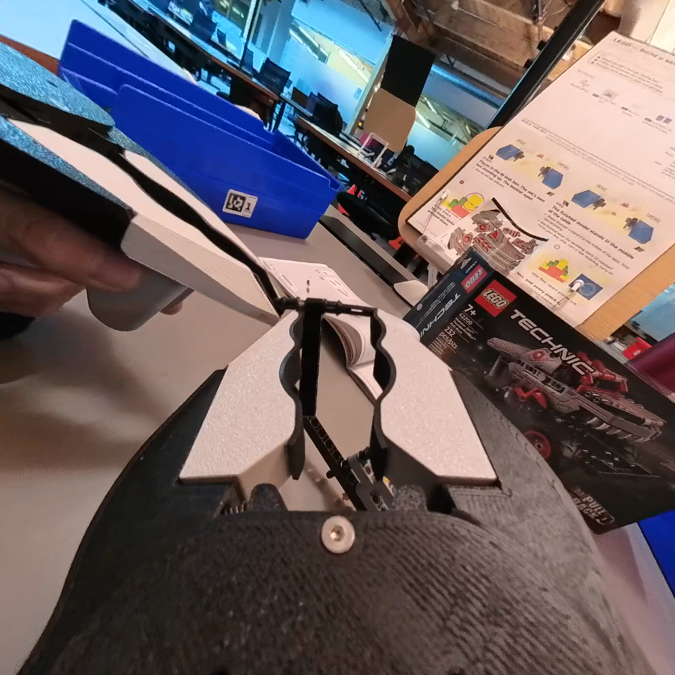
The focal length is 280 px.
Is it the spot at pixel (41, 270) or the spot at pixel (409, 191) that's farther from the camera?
The spot at pixel (409, 191) is deeper.
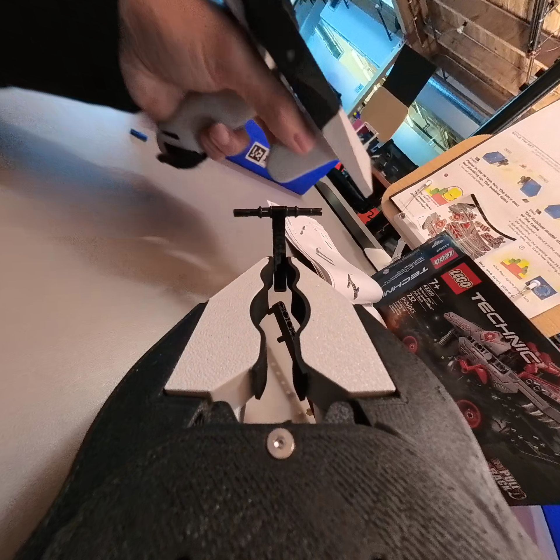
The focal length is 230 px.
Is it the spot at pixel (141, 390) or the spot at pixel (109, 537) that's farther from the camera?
The spot at pixel (141, 390) is deeper.
